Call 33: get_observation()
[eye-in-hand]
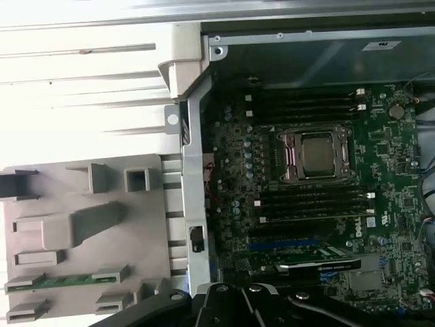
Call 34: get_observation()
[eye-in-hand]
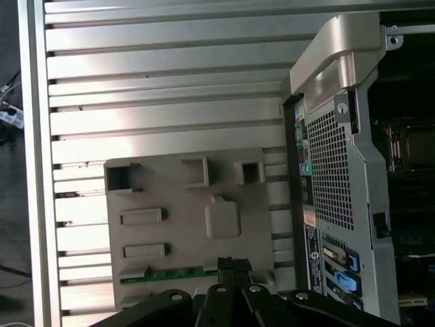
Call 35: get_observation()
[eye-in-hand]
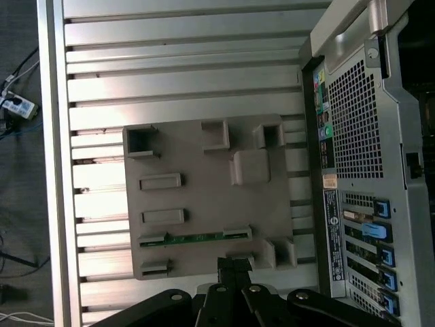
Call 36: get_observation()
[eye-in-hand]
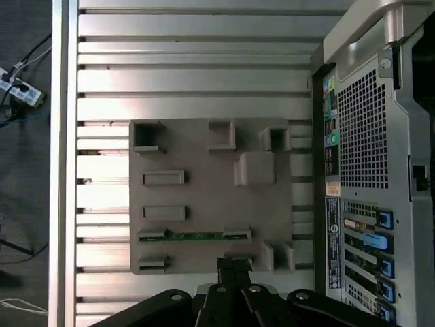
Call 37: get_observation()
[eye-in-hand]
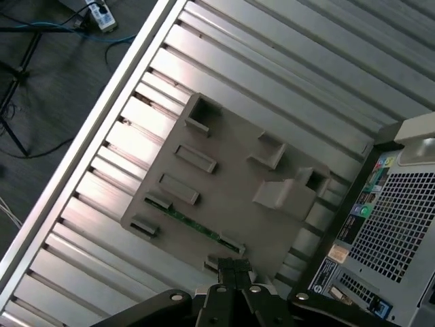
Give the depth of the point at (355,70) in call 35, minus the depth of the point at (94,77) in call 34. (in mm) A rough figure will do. -114
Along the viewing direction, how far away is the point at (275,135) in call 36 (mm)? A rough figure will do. 349
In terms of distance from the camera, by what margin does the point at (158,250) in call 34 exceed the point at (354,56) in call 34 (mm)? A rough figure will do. 137
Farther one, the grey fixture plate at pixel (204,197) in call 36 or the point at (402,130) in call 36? grey fixture plate at pixel (204,197) in call 36
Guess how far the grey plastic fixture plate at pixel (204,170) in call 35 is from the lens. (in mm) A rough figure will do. 362
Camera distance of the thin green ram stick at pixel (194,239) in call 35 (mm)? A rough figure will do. 347
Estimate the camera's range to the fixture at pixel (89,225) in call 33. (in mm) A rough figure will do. 264
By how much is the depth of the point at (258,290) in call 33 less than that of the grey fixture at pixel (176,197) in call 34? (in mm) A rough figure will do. 247
